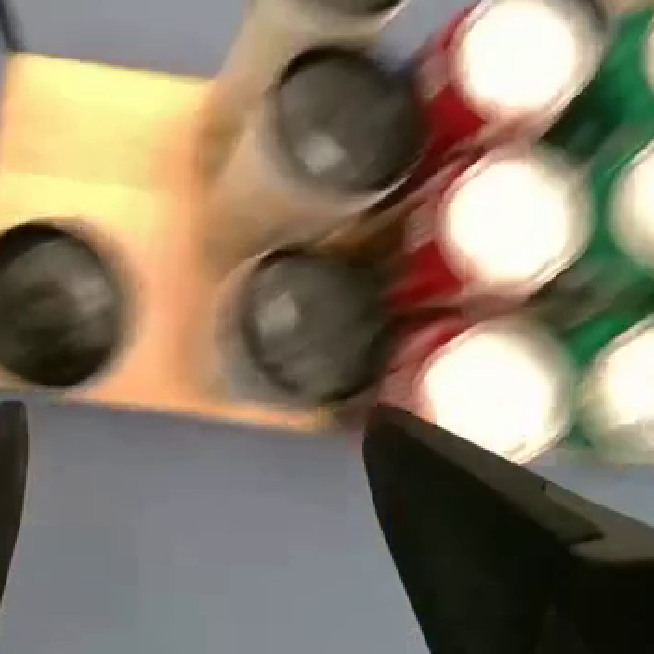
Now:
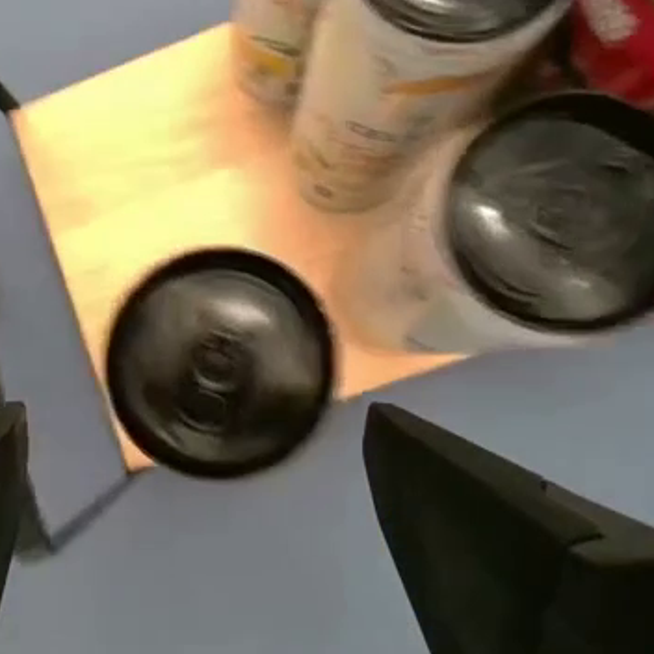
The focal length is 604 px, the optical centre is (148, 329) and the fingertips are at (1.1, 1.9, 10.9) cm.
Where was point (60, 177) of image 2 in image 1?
[26, 126]
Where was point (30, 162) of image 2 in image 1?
[6, 101]
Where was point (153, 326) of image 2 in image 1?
[25, 262]
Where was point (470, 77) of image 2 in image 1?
[308, 214]
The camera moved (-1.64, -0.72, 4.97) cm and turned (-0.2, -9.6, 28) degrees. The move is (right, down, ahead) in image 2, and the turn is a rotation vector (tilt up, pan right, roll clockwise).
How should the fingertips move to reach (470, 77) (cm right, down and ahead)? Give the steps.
Same point in image 1: (308, 214)
Lens distortion: small
With the camera's turn undone = (308, 214) rotated by (0.2, 9.6, -28) degrees = (339, 116)
Disparity in x = 339 − 470 = -131 px
Pixels from centre = 339 − 148 = 191 px
Depth = (focal length × move right − pixels from centre × move ahead) / disparity = (604 × (-1.64) − 191 × 4.97) / (-131) = (-990.56 − 949.27) / (-131) = -1939.83 / (-131) = 14.8 cm
Right of the camera ≈ 8.0 cm
Down from the camera ≈ -6.3 cm
Offset = (right, down, depth) − fingertips = (8.0, -6.3, 14.8) − (1.1, 1.9, 10.9) = (6.9, -8.2, 3.9) cm
Would closing now pinch that exact spot? no
